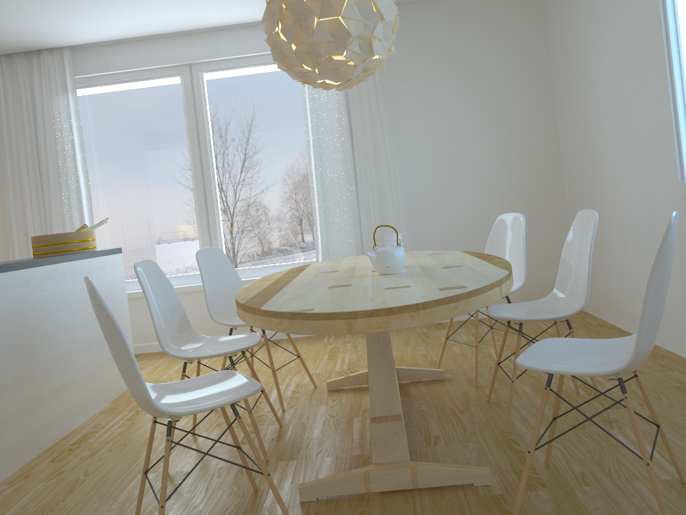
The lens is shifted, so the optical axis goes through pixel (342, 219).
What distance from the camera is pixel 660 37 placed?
10.1ft

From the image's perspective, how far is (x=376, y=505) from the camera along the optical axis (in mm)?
2026

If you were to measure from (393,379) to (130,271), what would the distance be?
3.76 m

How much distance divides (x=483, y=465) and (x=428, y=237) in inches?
115

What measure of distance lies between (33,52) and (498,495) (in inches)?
200

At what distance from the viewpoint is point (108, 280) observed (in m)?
3.87

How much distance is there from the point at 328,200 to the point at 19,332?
2651 mm

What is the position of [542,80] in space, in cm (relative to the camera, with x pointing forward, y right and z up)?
(499, 168, 118)

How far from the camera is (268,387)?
3.65 m

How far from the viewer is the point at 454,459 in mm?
2328

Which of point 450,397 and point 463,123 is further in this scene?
point 463,123

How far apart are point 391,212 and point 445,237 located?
515mm

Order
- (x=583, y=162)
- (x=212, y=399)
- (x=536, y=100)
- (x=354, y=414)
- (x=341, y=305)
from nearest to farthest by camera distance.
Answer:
1. (x=341, y=305)
2. (x=212, y=399)
3. (x=354, y=414)
4. (x=583, y=162)
5. (x=536, y=100)

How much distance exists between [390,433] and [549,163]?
11.4 feet

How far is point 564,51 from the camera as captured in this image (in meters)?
4.63

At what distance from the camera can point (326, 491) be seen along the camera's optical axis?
211 cm

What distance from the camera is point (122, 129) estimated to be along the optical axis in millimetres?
5256

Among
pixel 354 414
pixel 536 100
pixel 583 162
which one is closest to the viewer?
pixel 354 414

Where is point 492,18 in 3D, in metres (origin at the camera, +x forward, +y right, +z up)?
(5.00, 1.26, 1.70)

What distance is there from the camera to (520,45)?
499 cm

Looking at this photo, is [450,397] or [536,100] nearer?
[450,397]

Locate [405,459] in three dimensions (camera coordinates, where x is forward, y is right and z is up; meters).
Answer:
(2.13, 0.23, -0.86)

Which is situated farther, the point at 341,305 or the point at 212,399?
the point at 212,399
